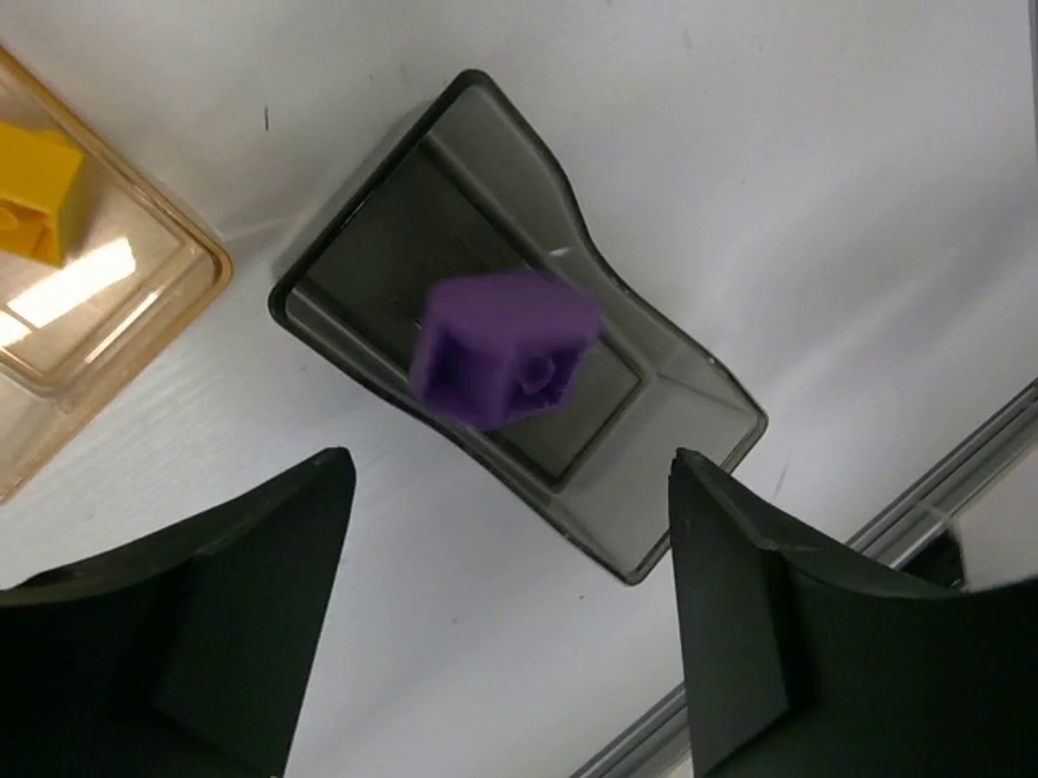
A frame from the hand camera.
Let me know the depth of the purple brick at (505, 347).
1) 195 mm 2) 291 mm 3) 130 mm
1
is the purple brick at (505, 347) over 70 mm wide
1) Yes 2) No
2
If I drew a straight line from the tan box at (154, 333) to the purple brick at (505, 347), how long would it be?
1) 69 mm 2) 112 mm
2
depth from camera for the orange brick at (33, 195)
1) 81 mm 2) 149 mm
2
What depth would a depth sensor at the camera report for the dark grey box at (649, 470)?
1) 302 mm 2) 205 mm
1
From where this photo was taken, how far away is the tan box at (154, 333)?
1) 201 mm 2) 90 mm 3) 134 mm
1
